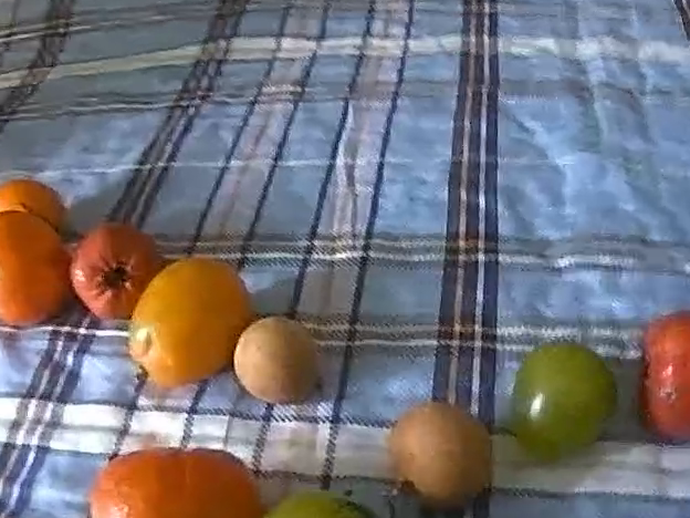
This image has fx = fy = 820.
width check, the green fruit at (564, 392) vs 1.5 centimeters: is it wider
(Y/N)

Y

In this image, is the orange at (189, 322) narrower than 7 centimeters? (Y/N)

Y

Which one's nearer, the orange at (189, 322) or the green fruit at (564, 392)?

the green fruit

